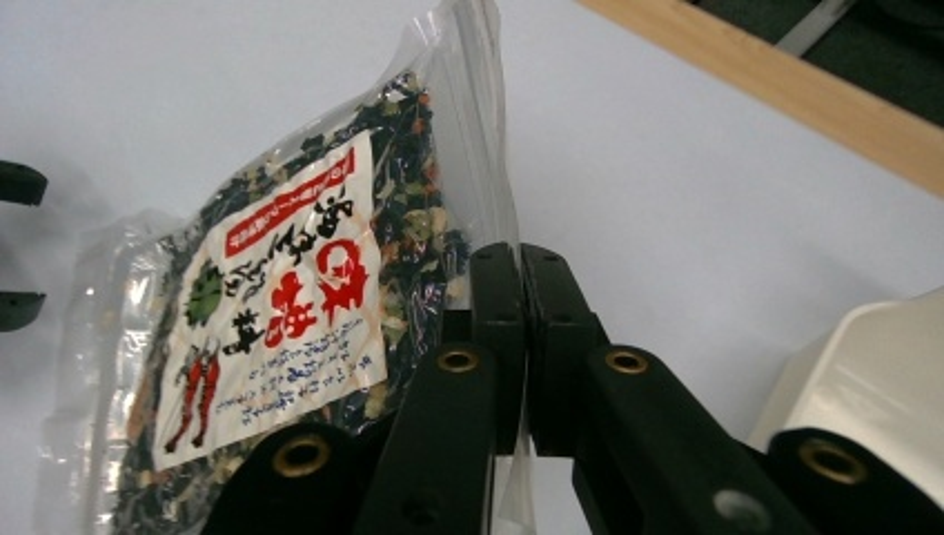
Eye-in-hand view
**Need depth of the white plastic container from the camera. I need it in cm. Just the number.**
21.7

